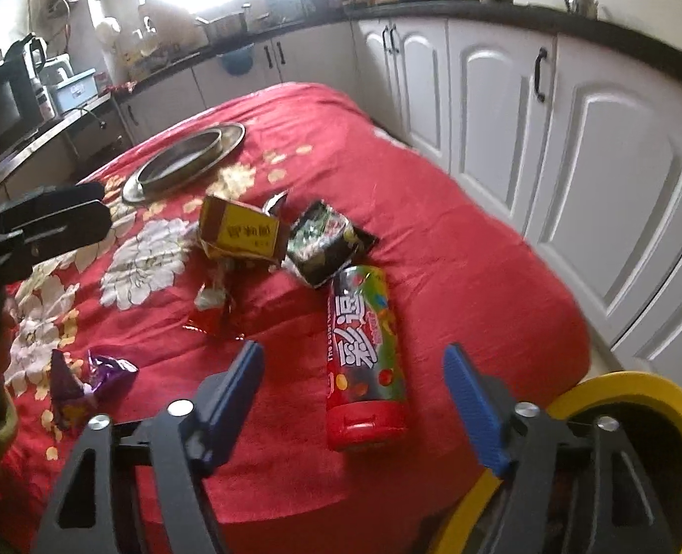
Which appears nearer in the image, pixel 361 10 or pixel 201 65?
pixel 361 10

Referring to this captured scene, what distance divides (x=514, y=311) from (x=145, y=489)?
23.2 cm

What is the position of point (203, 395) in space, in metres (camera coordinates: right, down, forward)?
(-0.041, 0.035, 0.080)

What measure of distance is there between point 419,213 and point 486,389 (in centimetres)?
14.8

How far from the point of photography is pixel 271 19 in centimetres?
131.9

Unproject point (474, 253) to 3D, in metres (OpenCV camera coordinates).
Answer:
(0.084, -0.015, 0.179)

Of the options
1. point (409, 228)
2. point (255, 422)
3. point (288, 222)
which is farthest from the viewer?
point (288, 222)

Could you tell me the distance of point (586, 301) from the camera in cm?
56.5

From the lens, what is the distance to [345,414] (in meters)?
0.111

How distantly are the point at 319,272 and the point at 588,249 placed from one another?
0.659m

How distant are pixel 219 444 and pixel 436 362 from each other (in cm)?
10.8

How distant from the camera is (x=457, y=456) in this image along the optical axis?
119 mm

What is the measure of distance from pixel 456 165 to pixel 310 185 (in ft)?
2.891

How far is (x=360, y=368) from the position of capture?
0.121m

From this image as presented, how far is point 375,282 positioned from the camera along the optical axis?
0.505 ft

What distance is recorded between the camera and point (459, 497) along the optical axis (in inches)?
5.07

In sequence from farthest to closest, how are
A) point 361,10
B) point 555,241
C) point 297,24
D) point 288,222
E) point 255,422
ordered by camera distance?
point 297,24 → point 361,10 → point 555,241 → point 288,222 → point 255,422

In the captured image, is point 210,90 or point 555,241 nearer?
point 555,241

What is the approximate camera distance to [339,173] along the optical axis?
0.254 metres

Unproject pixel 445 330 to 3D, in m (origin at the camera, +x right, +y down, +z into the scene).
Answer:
(0.054, 0.028, 0.151)

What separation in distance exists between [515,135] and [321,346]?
0.742 m

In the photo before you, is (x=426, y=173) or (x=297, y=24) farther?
(x=297, y=24)

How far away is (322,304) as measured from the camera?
178mm
